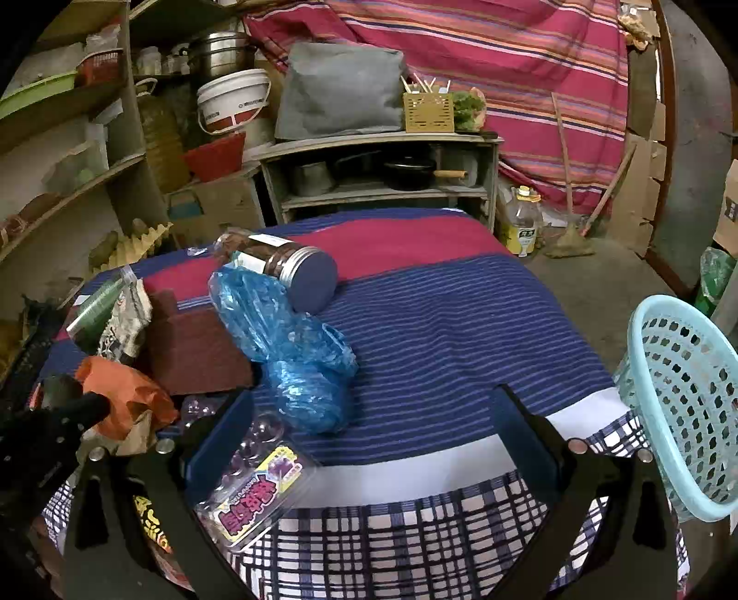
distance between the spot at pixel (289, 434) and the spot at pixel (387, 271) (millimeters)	170
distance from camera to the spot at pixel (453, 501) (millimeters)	117
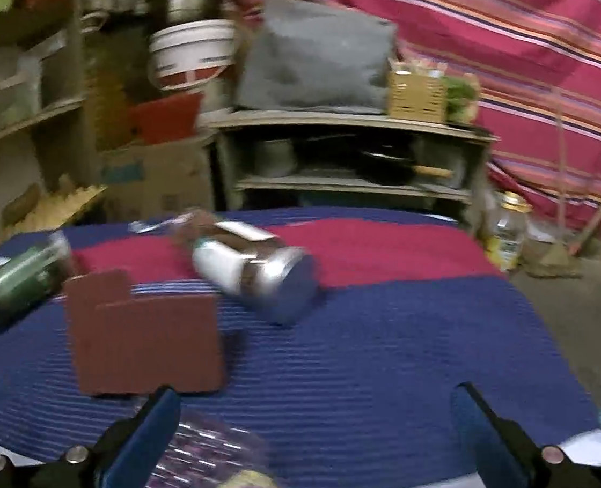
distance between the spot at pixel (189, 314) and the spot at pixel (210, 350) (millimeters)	26
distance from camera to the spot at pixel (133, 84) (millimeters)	956
